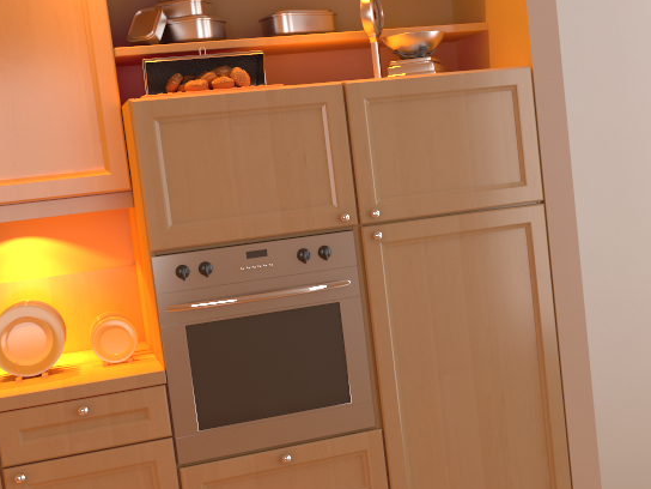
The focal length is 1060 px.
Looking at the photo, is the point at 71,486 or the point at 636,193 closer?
the point at 71,486

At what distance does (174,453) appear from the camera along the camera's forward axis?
299 cm

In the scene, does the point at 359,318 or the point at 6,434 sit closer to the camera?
the point at 6,434

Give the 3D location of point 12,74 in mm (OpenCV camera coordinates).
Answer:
(-880, -479, 3100)

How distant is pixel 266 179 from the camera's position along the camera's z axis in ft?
9.91

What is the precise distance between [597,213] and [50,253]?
1960mm

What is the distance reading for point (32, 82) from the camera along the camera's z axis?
311 cm

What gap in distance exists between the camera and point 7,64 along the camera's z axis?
3.10 meters

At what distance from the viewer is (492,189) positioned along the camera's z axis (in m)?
3.18

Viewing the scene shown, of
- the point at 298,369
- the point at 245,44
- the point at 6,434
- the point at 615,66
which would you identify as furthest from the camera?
the point at 615,66

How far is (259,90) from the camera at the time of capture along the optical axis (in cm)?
299

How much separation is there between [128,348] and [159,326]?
237mm

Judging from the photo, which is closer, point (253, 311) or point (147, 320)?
point (253, 311)

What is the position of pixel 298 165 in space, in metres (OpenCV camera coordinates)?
(-0.07, -0.22, 3.04)

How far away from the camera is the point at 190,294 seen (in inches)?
117

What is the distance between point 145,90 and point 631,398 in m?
2.18

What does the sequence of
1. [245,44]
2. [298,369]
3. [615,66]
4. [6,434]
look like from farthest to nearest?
[615,66] → [245,44] → [298,369] → [6,434]

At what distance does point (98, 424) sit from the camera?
294cm

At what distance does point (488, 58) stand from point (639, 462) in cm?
170

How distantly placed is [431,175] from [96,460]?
1.24m

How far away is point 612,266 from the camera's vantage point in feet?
13.0

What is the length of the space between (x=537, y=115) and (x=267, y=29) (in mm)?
908

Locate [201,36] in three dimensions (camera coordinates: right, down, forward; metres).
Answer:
(-0.38, -0.63, 3.30)
